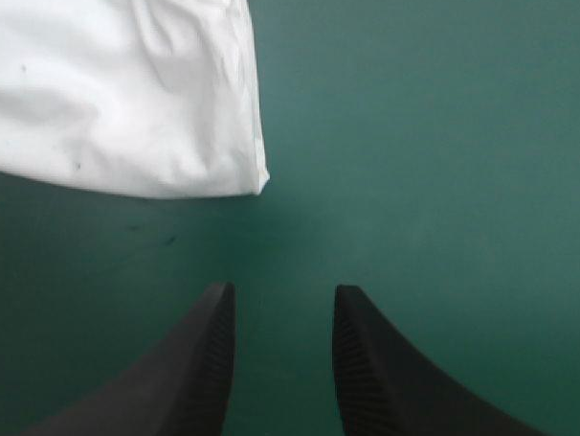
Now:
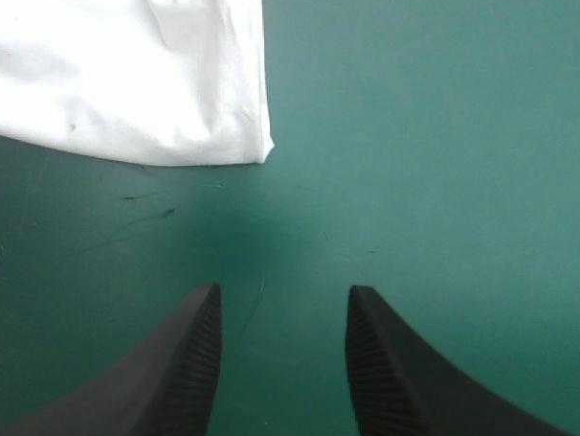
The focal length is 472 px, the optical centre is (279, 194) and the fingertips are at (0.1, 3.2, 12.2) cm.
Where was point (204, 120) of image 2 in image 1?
[202, 158]
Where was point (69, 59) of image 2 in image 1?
[74, 104]
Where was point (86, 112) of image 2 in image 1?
[91, 153]
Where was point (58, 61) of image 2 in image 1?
[64, 106]
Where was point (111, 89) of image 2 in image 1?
[114, 131]
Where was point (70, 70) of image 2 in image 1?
[75, 114]
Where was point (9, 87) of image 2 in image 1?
[17, 131]
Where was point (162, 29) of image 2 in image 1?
[161, 76]
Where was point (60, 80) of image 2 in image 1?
[65, 124]
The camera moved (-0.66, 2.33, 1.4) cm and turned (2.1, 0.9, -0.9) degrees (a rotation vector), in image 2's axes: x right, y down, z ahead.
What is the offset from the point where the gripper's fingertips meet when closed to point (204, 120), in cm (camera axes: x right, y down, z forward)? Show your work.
Same point in image 1: (202, 158)
Lens distortion: small
Corrected for the turn = (202, 158) rotated by (-2.1, -0.9, 0.9) degrees = (195, 174)
Shift in y = 174 - 120 = 54 px
Pixels from centre = 174 - 194 = -20 px
Depth = (focal length × move down - pixels from centre × move ahead) / shift = (472 × 2.33 - (-20) × 1.4) / 54 = (1099.76 - (-28)) / 54 = 1127.76 / 54 = 20.9 cm
Right of the camera = (x - centre x) × depth / focal length = (204 - 279) × 20.9 / 472 = -3.3 cm
Down from the camera = (y - centre y) × depth / focal length = (120 - 194) × 20.9 / 472 = -3.3 cm
Offset = (right, down, depth) - fingertips = (-3.3, -3.3, 20.9) - (0.1, 3.2, 12.2) = (-3.4, -6.5, 8.7) cm
Between the fingers? no
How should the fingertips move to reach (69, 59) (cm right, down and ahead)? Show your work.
Same point in image 1: (74, 104)
Lens distortion: small
Corrected for the turn = (74, 104) rotated by (-2.1, -0.9, 0.9) degrees = (68, 118)
Shift in y = 118 - 59 = 59 px
Pixels from centre = 118 - 194 = -76 px
Depth = (focal length × move down - pixels from centre × move ahead) / shift = (472 × 2.33 - (-76) × 1.4) / 59 = (1099.76 - (-106.4)) / 59 = 1206.16 / 59 = 20.4 cm
Right of the camera = (x - centre x) × depth / focal length = (69 - 279) × 20.4 / 472 = -9.1 cm
Down from the camera = (y - centre y) × depth / focal length = (59 - 194) × 20.4 / 472 = -5.8 cm
Offset = (right, down, depth) - fingertips = (-9.1, -5.8, 20.4) - (0.1, 3.2, 12.2) = (-9.2, -9.0, 8.2) cm
Between the fingers? no
